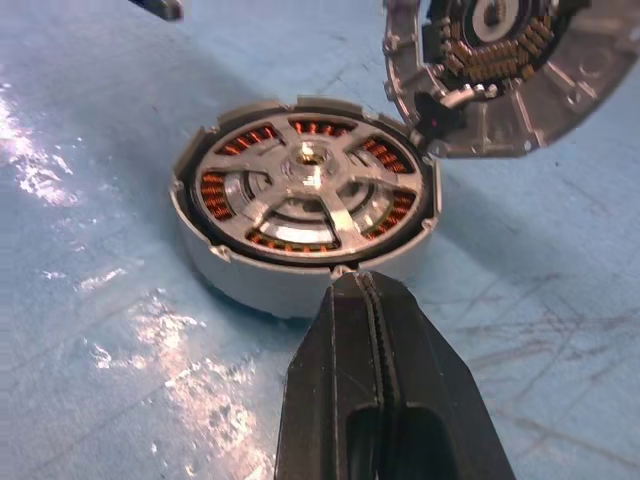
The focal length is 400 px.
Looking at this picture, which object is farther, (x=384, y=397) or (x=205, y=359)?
(x=205, y=359)

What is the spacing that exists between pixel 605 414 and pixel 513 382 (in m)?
0.029

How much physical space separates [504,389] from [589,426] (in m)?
0.027

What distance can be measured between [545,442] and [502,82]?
11.3 cm

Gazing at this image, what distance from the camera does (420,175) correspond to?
144 millimetres

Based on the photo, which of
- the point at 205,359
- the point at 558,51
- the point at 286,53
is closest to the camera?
the point at 558,51

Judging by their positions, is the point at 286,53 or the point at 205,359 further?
the point at 286,53

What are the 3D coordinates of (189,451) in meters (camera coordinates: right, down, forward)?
(-0.036, 0.061, 0.112)

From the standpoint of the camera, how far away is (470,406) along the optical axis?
61 mm

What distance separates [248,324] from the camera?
138 millimetres

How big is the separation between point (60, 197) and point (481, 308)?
0.591 feet

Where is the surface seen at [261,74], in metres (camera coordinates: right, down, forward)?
(-0.033, -0.102, 0.242)

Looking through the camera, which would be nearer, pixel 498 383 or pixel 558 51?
pixel 558 51

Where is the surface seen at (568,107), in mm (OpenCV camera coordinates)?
(69, -36, 106)

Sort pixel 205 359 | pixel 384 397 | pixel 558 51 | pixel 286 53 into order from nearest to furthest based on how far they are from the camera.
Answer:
pixel 384 397 → pixel 558 51 → pixel 205 359 → pixel 286 53

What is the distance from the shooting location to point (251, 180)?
140 millimetres

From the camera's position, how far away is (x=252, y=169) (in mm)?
142

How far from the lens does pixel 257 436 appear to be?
11.6 centimetres

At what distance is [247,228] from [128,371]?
59mm

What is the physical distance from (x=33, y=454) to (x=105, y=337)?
0.036 metres

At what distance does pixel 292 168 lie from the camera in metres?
0.143

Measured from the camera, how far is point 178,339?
13.3 cm

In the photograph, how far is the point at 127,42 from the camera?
26.2 cm
